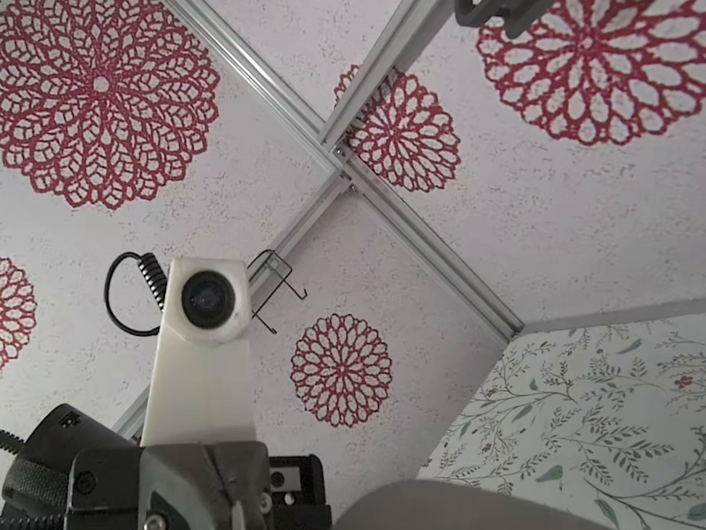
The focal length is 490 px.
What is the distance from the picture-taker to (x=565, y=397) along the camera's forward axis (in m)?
0.63

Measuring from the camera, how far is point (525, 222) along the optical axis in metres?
0.71

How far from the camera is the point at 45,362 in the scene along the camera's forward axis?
0.62 meters

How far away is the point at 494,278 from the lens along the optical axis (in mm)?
839

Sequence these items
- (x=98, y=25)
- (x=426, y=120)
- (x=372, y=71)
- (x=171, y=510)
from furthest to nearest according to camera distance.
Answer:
(x=98, y=25)
(x=426, y=120)
(x=372, y=71)
(x=171, y=510)

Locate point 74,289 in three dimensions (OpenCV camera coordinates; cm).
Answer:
(-41.6, 3.3, 65.9)

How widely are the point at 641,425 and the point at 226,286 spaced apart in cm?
47.4

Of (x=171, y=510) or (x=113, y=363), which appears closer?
(x=171, y=510)

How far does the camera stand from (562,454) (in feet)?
1.84

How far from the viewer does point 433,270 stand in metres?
0.87

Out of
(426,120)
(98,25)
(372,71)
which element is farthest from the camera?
(98,25)

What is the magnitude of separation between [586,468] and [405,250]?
0.42m

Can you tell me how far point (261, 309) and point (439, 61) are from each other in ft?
1.29

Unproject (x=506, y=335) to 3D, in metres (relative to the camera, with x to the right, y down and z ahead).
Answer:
(0.242, 0.114, 0.879)

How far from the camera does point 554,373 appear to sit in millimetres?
684

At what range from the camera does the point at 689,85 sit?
49.3 centimetres

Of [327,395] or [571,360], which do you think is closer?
[571,360]

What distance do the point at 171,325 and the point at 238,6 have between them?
691mm

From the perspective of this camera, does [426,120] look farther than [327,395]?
No

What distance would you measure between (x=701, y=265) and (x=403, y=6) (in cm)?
40.0

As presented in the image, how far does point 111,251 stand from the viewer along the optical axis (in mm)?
689

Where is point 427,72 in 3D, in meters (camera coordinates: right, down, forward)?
(0.079, -0.211, 0.637)

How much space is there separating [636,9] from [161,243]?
0.59 metres
